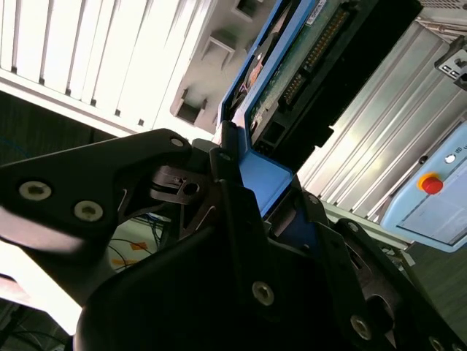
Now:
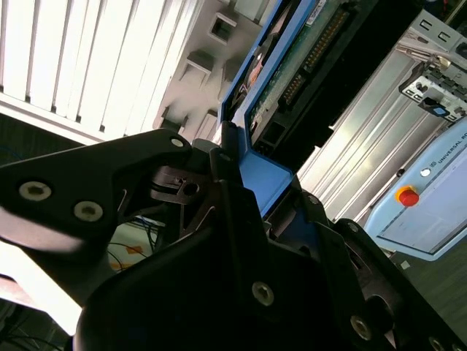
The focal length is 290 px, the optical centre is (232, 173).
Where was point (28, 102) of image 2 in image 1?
[42, 84]
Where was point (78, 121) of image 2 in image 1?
[93, 105]
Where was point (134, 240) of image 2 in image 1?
[139, 236]
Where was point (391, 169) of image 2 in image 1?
[412, 157]
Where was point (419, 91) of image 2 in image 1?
[457, 67]
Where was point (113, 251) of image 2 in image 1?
[117, 247]
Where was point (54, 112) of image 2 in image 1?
[68, 95]
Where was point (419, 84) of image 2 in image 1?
[457, 59]
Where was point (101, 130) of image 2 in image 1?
[117, 114]
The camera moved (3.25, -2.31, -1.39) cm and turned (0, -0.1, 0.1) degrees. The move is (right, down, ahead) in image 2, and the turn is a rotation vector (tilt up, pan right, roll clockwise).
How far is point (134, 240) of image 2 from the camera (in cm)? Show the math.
Match in image 1: (139, 236)
Lens distortion: small
Without the rotation = (139, 236) rotated by (0, 0.1, -0.1) degrees = (140, 236)
Shift in x = 140 - 134 = 6 px, too small to triangulate
Depth by eye ≈ 150.2 cm
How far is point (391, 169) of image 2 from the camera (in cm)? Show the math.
Match in image 1: (412, 157)
Lens distortion: small
Without the rotation = (412, 157) rotated by (0, 0.1, -0.1) degrees = (413, 157)
Shift in x = 413 - 391 = 22 px
Pixels from centre = 413 - 232 = 181 px
Depth = (focal length × move right - pixels from centre × move ahead) / shift = (290 × 3.25 - 181 × (-1.39)) / 22 = (942.5 - (-251.59)) / 22 = 1194.09 / 22 = 54.3 cm
